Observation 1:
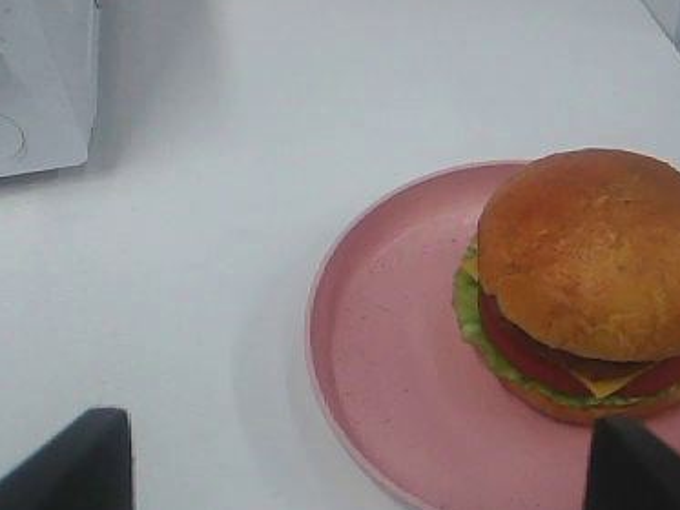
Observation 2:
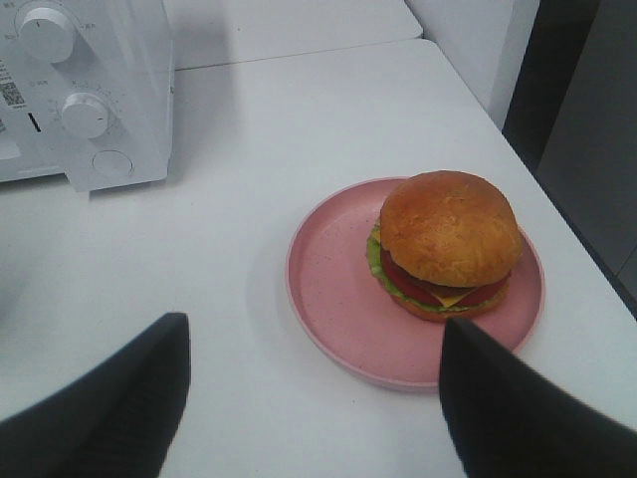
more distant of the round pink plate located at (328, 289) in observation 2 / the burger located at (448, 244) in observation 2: the round pink plate
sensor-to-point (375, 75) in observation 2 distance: 645mm
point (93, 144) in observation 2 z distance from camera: 464mm
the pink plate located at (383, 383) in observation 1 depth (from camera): 412mm
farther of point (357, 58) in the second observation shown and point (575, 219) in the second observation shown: point (575, 219) in the second observation shown
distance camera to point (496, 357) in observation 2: 99mm
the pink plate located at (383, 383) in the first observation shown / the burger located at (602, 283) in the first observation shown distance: 117mm
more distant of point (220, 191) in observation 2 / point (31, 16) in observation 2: point (220, 191) in observation 2
